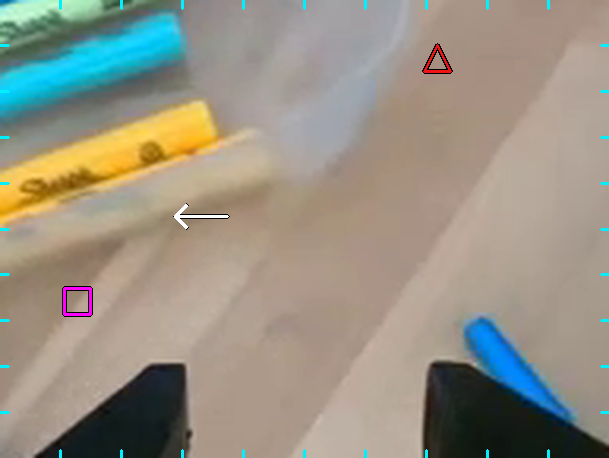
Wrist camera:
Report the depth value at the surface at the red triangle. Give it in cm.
40.9 cm.
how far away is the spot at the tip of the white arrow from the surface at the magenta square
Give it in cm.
4.9 cm.
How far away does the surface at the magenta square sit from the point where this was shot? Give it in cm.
36.9 cm.
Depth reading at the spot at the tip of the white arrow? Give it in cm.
38.2 cm.
